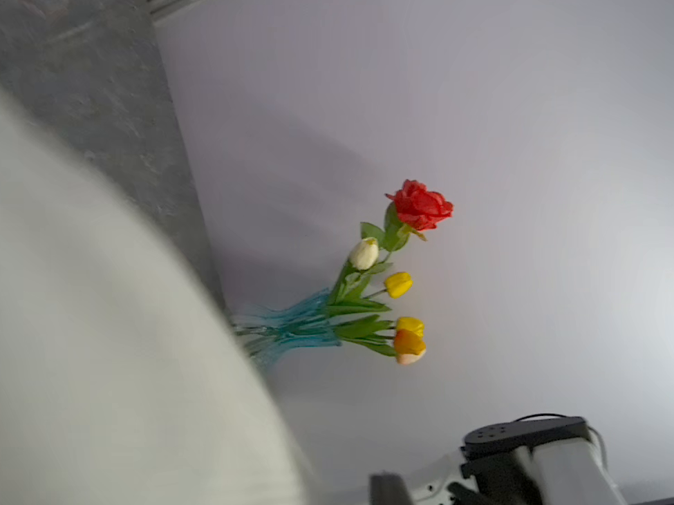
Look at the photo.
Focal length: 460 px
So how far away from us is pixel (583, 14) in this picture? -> 70.8 cm
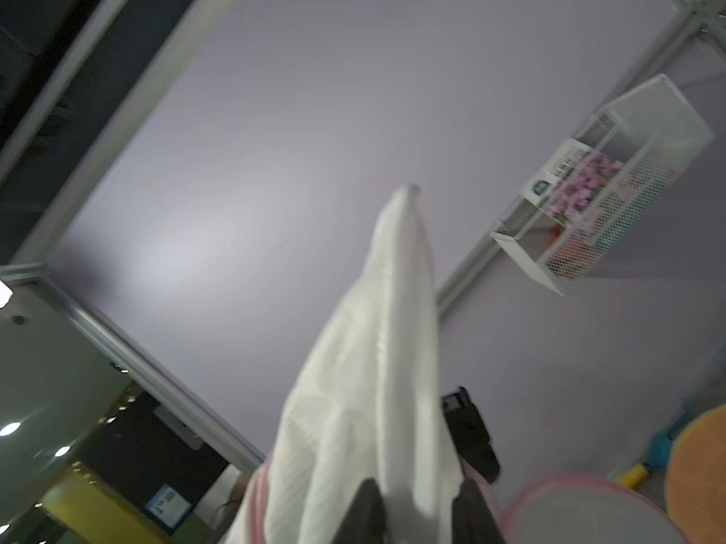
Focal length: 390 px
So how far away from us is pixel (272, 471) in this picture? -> 12.6 cm
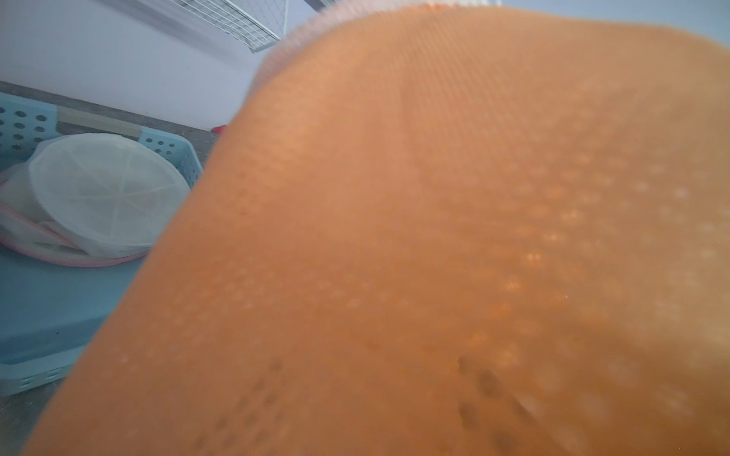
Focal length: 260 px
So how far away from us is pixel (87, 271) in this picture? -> 30.7 cm
